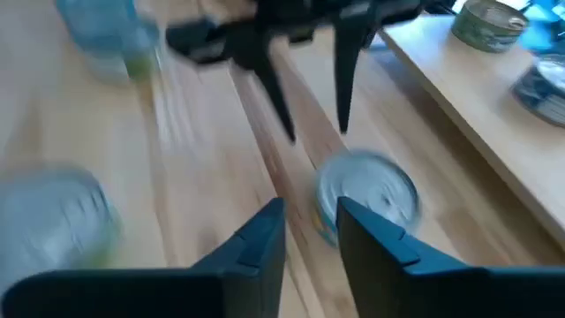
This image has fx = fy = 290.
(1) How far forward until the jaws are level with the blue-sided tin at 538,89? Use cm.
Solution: About 21.2 centimeters along the axis.
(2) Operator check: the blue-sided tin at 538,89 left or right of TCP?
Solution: Right!
